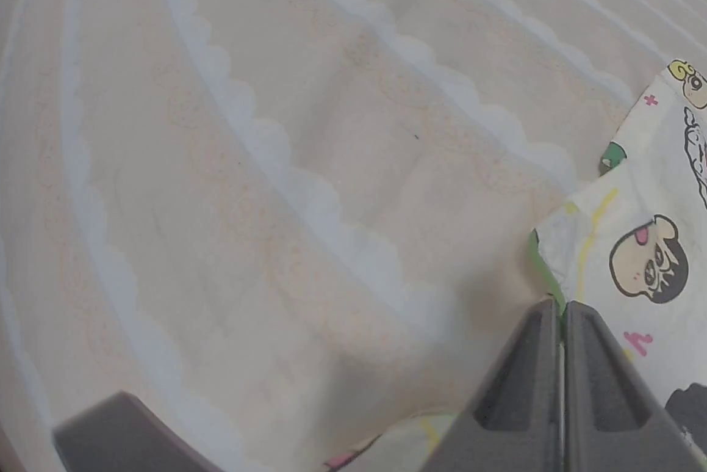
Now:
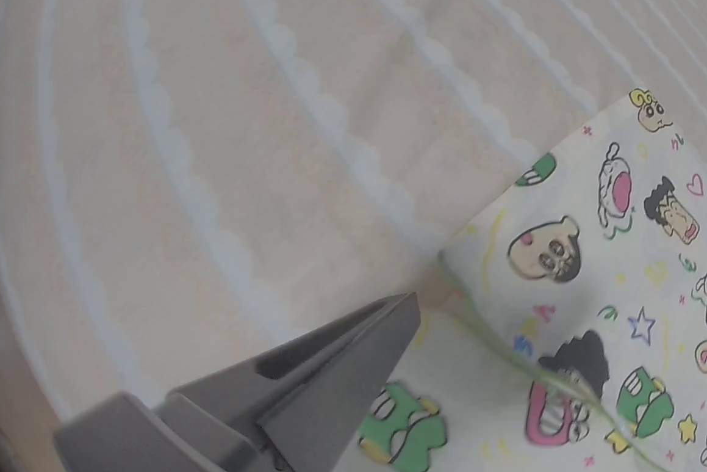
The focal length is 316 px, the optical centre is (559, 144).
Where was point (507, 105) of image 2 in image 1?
[516, 101]
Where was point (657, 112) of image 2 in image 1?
[704, 83]
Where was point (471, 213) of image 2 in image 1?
[487, 258]
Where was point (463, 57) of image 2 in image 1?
[447, 50]
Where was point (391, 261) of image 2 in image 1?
[371, 351]
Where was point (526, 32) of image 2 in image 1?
[524, 17]
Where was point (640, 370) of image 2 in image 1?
out of view
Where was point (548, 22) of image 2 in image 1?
[549, 5]
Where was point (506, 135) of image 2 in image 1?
[521, 140]
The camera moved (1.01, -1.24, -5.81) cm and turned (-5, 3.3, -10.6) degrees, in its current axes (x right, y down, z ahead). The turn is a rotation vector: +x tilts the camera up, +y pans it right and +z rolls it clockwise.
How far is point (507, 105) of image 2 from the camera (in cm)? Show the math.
In image 1: (516, 101)
Lens distortion: small
With the camera's turn undone = (516, 101) rotated by (5, -3.3, 10.6) degrees = (508, 63)
Parallax in y = 63 - 105 = -42 px
Pixels from centre = 63 - 144 = -81 px
Depth = (focal length · move down - pixels from centre · move ahead) / parallax = (316 · (-1.24) - (-81) · (-5.81)) / (-42) = (-391.84 - 470.61) / (-42) = -862.45 / (-42) = 20.5 cm
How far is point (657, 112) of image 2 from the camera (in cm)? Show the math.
In image 1: (704, 83)
Lens distortion: too large to triangulate
Depth ≈ 27.9 cm
